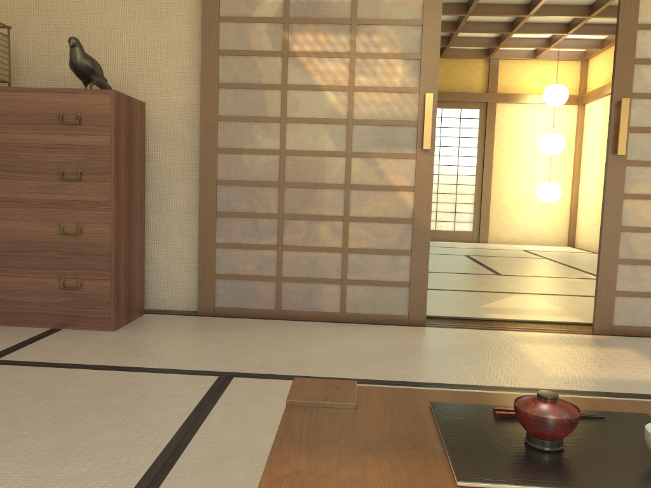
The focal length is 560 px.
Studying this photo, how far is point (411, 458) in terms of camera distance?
85 centimetres

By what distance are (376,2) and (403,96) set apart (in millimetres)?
530

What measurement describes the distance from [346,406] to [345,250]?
7.17 feet

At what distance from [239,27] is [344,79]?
0.65 metres

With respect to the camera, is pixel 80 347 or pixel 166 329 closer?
pixel 80 347

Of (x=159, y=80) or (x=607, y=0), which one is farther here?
(x=607, y=0)

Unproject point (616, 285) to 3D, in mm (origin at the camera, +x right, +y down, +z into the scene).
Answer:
(1618, 232, 3137)

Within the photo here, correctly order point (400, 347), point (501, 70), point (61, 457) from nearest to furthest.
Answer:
point (61, 457) < point (400, 347) < point (501, 70)

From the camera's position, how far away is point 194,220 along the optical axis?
132 inches

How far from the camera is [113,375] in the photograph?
7.13 ft

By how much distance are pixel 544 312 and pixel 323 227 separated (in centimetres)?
160

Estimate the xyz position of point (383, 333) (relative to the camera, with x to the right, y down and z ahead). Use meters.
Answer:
(0.31, 0.47, 2.97)

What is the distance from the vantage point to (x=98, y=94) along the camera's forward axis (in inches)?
107

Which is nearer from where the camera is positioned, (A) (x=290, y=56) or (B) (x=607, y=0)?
(A) (x=290, y=56)

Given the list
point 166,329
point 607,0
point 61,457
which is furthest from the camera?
point 607,0

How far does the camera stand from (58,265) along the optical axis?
2811mm

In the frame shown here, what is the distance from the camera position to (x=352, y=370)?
91.9 inches

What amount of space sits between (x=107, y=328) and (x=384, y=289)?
149 cm

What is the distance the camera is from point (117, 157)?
2.78 meters

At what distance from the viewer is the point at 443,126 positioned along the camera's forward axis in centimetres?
900

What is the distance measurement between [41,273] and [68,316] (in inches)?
10.0

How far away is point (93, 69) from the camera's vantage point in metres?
2.93

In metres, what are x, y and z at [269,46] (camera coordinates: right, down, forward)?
(-0.31, -1.10, 3.13)
